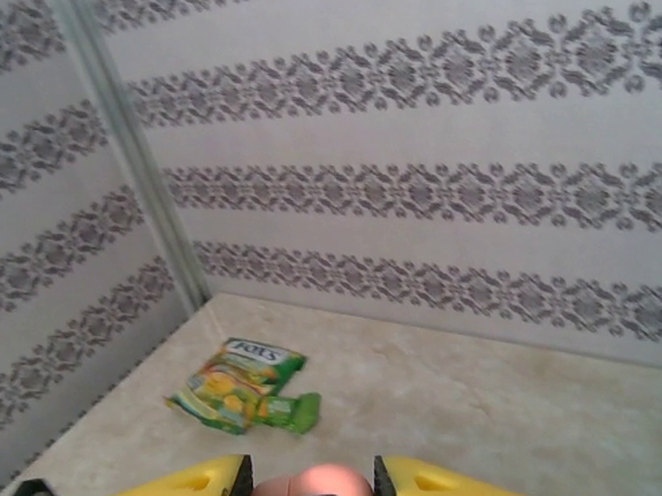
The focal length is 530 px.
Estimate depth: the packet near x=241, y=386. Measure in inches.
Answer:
about 26.4 in
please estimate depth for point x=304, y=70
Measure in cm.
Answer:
about 61.7 cm
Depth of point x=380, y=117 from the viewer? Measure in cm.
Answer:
about 60.0 cm
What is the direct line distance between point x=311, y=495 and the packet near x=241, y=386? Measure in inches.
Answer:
about 24.2 in
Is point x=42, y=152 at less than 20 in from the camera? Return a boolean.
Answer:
false
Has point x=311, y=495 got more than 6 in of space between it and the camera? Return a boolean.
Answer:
false
